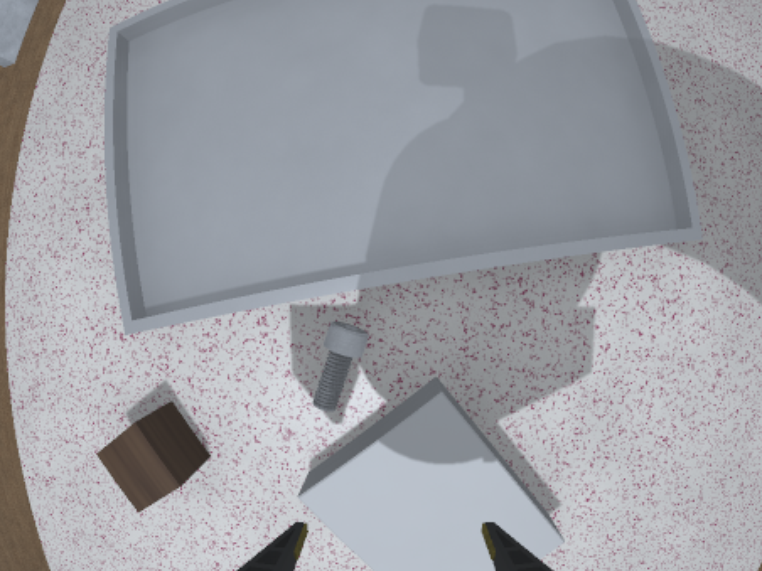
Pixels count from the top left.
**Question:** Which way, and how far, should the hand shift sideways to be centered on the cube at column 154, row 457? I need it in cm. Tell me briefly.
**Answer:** Around 11 centimetres to the left.

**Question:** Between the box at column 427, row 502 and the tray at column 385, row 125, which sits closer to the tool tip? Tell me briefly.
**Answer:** It's the box.

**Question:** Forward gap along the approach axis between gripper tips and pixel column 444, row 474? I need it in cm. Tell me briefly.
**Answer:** Estimated 4 centimetres.

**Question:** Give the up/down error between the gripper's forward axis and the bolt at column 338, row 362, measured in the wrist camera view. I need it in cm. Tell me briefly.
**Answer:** 5 centimetres up relative to the gripper axis.

